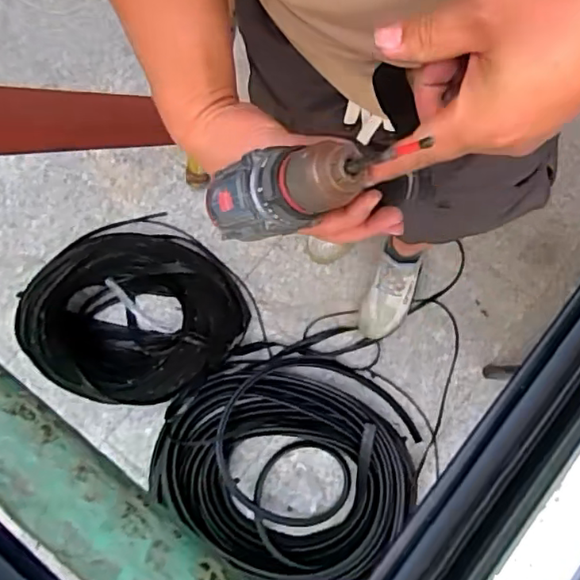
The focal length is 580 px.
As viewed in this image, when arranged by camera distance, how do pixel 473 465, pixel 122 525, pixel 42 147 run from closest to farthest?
pixel 473 465 < pixel 122 525 < pixel 42 147

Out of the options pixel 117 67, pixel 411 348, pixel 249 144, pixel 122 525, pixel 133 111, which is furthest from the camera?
pixel 117 67

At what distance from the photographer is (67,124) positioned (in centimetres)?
69.3

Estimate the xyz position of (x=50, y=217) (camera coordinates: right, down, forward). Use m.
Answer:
(-0.595, -0.194, 1.563)

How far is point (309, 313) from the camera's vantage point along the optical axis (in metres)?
1.428

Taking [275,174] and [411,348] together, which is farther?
[411,348]

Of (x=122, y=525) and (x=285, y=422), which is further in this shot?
(x=285, y=422)

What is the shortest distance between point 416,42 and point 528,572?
25.3cm

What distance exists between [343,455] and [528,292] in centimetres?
58.8

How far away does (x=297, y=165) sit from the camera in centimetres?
33.4

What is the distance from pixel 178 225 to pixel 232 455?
1.859ft

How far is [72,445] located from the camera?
1.184 feet

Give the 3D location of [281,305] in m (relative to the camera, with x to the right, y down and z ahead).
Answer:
(-0.013, 0.034, 1.442)

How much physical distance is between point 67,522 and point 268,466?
1.088 m

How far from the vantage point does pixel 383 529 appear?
1.295m

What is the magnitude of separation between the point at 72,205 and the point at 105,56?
0.415m

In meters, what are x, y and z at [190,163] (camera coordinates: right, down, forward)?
(-0.236, -0.315, 1.449)

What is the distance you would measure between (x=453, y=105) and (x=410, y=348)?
115.6 centimetres

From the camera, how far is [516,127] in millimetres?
268

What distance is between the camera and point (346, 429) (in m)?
1.370

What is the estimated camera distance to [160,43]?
0.435 meters

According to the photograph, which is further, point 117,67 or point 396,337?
point 117,67

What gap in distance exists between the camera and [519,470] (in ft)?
0.886
